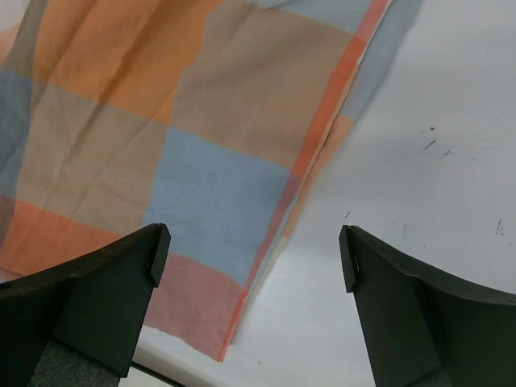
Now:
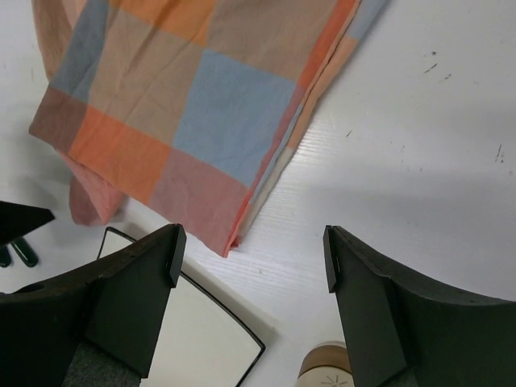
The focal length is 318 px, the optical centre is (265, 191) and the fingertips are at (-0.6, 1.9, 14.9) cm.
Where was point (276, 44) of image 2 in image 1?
[261, 125]
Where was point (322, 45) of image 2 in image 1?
[316, 127]
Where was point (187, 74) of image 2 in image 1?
[150, 158]
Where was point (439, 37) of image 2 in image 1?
[436, 113]
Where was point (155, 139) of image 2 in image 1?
[115, 235]
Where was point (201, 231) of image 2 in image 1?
[189, 335]
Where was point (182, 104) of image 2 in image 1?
[147, 193]
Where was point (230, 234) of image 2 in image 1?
[225, 337]
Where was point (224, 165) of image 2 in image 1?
[207, 259]
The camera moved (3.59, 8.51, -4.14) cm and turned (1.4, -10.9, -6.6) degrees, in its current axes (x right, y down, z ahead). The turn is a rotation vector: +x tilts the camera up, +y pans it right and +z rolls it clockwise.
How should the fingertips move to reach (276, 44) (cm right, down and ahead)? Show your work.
Same point in image 1: (261, 125)
Lens distortion: small
Corrected for the turn = (261, 125) rotated by (-1.4, 10.9, 6.6) degrees = (329, 135)
Disparity in y = 135 - 44 = 91 px
Pixels from centre = 135 - 191 = -56 px
Depth = (focal length * move down - pixels from centre * move ahead) / disparity = (318 * 8.51 - (-56) * (-4.14)) / 91 = (2706.18 - 231.84) / 91 = 2474.34 / 91 = 27.2 cm
Right of the camera = (x - centre x) * depth / focal length = (276 - 265) * 27.2 / 318 = 0.9 cm
Down from the camera = (y - centre y) * depth / focal length = (44 - 191) * 27.2 / 318 = -12.6 cm
From the fingertips = (right, down, depth) - fingertips = (0.9, -12.6, 27.2) - (-0.6, 1.9, 14.9) = (1.5, -14.5, 12.3) cm
Is that point where the fingertips would close? no
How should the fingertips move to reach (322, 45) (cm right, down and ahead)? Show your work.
Same point in image 1: (316, 127)
Lens distortion: small
Corrected for the turn = (316, 127) rotated by (-1.4, 10.9, 6.6) degrees = (387, 142)
Disparity in y = 142 - 45 = 97 px
Pixels from centre = 142 - 191 = -49 px
Depth = (focal length * move down - pixels from centre * move ahead) / disparity = (318 * 8.51 - (-49) * (-4.14)) / 97 = (2706.18 - 202.86) / 97 = 2503.32 / 97 = 25.8 cm
Right of the camera ≈ 4.8 cm
Down from the camera ≈ -12.0 cm
From the fingertips = (right, down, depth) - fingertips = (4.8, -12.0, 25.8) - (-0.6, 1.9, 14.9) = (5.4, -13.9, 10.9) cm
Is that point where the fingertips would close? no
